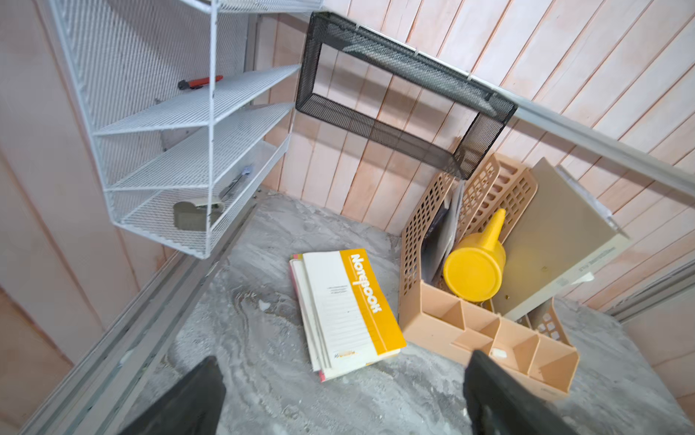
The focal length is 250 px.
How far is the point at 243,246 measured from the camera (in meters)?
0.502

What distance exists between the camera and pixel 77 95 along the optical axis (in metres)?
0.212

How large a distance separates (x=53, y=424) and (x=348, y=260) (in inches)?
16.72

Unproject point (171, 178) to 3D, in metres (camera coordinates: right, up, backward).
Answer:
(-0.197, 0.040, -0.276)

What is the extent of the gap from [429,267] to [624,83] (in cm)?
46.5

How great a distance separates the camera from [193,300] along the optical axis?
0.400 meters

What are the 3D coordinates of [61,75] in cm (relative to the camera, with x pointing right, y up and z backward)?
(-25.3, 11.8, -21.9)

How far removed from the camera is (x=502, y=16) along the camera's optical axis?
1.402 ft

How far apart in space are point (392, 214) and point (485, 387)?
24.24 inches

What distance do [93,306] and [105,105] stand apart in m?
0.256

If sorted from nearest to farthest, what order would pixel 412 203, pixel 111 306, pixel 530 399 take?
pixel 530 399
pixel 111 306
pixel 412 203

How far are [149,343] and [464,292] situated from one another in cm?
50.7

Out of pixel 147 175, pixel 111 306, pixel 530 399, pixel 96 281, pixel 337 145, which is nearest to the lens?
pixel 530 399

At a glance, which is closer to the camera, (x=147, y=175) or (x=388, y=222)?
(x=147, y=175)

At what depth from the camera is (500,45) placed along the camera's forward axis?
0.448 meters

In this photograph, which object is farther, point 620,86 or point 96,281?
point 620,86

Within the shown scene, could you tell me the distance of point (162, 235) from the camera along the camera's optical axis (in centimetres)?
31.1

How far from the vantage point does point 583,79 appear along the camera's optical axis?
0.461 meters

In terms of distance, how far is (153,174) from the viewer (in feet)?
0.948

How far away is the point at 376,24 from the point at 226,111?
0.358 metres

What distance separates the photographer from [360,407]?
369mm

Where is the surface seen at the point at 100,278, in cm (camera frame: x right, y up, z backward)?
(-33.2, -7.7, -32.7)

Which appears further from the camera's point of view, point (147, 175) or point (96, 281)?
point (96, 281)
